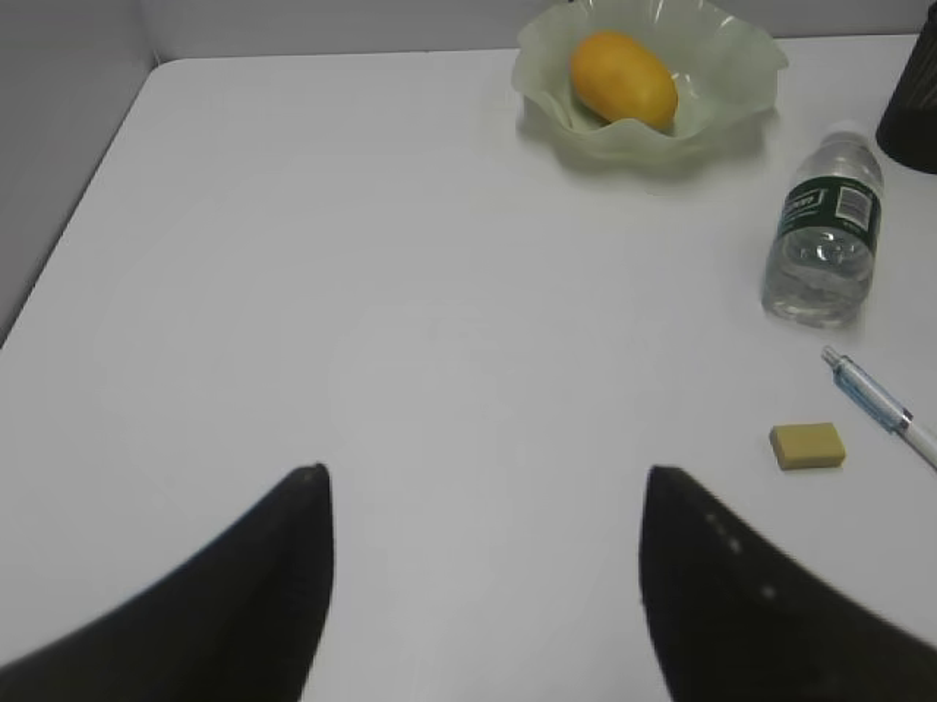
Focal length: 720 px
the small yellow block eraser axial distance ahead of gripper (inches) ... 9.3
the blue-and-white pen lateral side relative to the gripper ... right
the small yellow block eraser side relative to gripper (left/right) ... right
